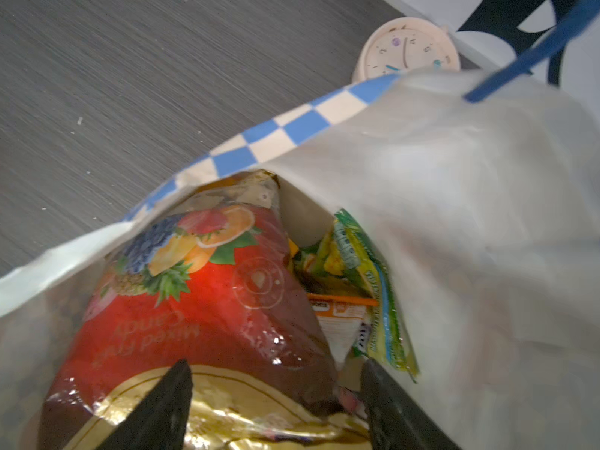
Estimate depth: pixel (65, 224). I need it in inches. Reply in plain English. The distance between the lens and pixel (65, 224) is 11.9 inches.
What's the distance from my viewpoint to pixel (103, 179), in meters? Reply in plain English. The distance between the lens and pixel (103, 179) is 0.312 meters.
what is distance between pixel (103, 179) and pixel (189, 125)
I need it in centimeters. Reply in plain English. The estimated distance from pixel (189, 125) to pixel (103, 179) is 13.2 centimeters.
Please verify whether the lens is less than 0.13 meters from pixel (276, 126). Yes.
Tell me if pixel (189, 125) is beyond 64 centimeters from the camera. No.
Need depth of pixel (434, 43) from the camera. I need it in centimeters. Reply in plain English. The range from the camera to pixel (434, 43) is 34.1 centimeters.
